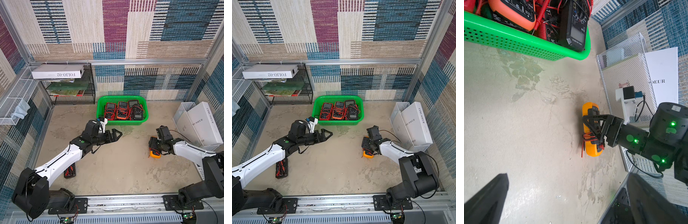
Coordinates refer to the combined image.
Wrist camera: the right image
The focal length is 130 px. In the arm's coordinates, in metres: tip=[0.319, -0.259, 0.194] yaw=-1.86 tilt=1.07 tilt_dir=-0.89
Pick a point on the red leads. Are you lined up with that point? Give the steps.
Red leads: pixel (588, 137)
Where the gripper would land if it went straight down: (494, 166)
Error right in the picture ≈ 0.222 m
Error up in the picture ≈ 0.063 m
Picture right, in the arm's axes = (cos(yaw), sin(yaw)) = (cos(-1.86), sin(-1.86)) = (-0.285, -0.958)
Picture up, in the arm's axes = (-sin(yaw), cos(yaw)) = (0.958, -0.285)
Move = error right * picture right + error up * picture up = 0.222 * (-0.285, -0.958) + 0.063 * (0.958, -0.285) = (-0.003, -0.231) m
New position = tip + move = (0.319, -0.259) + (-0.003, -0.231) = (0.316, -0.490) m
Length of the move = sqrt((-0.003)^2 + (-0.231)^2) = 0.231 m
Lined up (within 0.02 m)? 0.231 >= 0.02, so no
